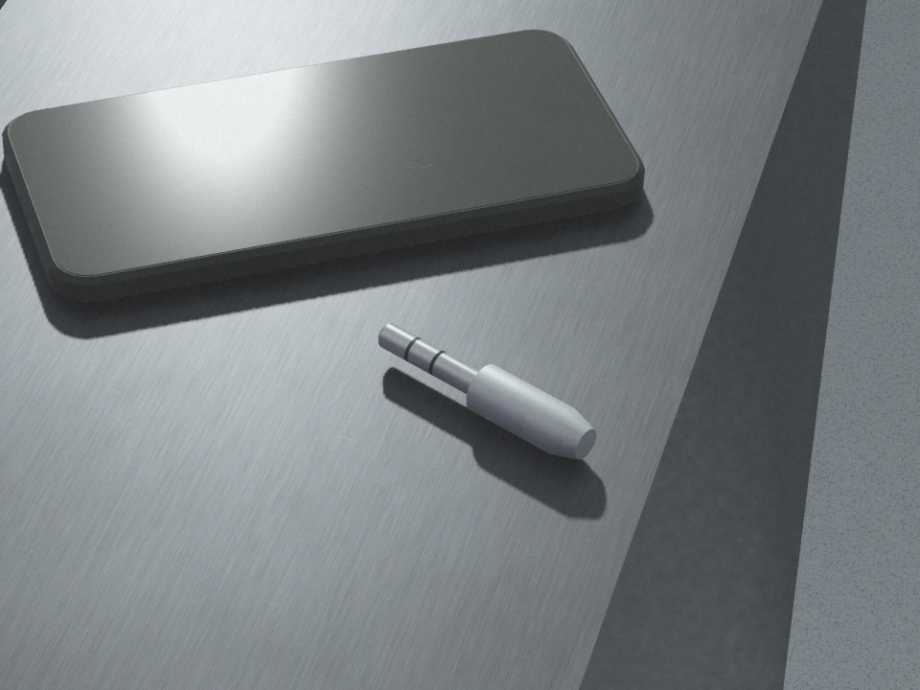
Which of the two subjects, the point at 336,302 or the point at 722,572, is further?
the point at 722,572

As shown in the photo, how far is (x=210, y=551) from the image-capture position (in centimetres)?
72.5

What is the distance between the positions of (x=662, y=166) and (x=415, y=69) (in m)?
0.07

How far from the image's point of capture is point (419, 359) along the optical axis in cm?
76.6

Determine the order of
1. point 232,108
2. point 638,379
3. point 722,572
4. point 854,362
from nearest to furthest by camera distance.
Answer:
1. point 638,379
2. point 232,108
3. point 722,572
4. point 854,362

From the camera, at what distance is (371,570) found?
721mm

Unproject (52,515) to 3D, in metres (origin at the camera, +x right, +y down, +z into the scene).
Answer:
(-0.091, 0.038, 0.733)

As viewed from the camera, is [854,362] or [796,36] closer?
[796,36]

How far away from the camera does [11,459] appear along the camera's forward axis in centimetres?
74.7

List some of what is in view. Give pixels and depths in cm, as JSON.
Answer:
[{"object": "plug", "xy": [499, 397], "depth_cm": 75.2}]

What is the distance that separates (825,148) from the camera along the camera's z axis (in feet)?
3.23

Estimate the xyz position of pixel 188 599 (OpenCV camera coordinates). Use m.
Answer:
(-0.059, 0.055, 0.713)

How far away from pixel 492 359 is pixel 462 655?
0.325 feet

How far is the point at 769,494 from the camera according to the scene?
3.348 ft

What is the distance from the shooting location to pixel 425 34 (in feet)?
2.90

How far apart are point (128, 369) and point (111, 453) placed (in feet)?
0.10

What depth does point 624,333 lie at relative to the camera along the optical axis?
0.79 meters

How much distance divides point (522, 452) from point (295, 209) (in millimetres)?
97
